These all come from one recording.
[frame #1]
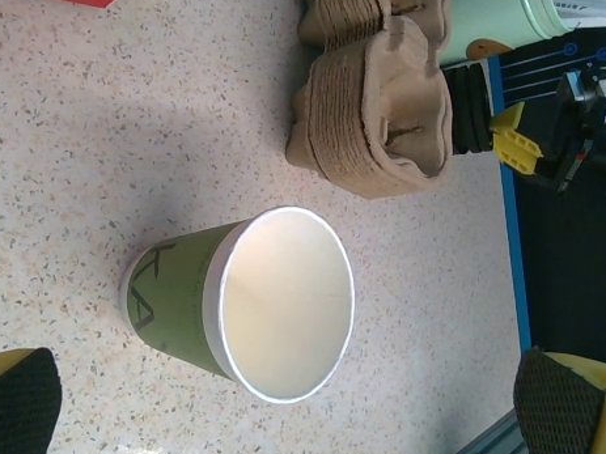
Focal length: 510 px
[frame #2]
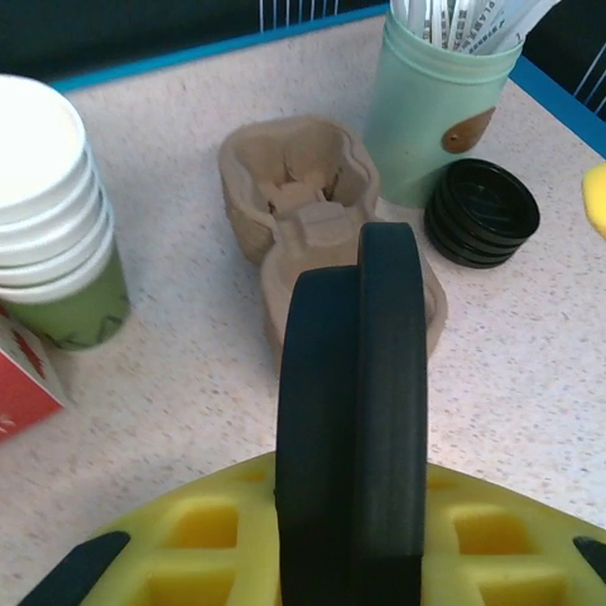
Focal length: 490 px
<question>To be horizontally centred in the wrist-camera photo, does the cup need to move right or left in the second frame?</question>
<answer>Left</answer>
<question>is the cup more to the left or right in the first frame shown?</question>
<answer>Left</answer>
